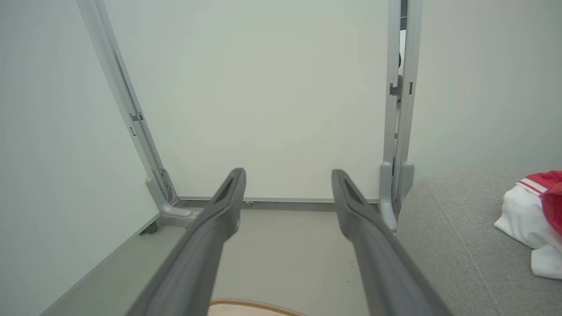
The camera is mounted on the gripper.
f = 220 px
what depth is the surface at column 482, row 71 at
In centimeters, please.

It's roughly 57.4 cm from the lens.

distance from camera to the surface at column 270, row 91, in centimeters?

Roughly 74.3 cm.

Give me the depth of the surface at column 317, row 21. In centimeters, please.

That's 62.5 cm.

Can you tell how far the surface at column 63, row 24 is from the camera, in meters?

Estimated at 0.599 m.

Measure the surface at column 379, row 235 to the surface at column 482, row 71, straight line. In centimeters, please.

Around 77.8 cm, point to point.

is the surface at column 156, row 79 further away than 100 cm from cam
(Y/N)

N

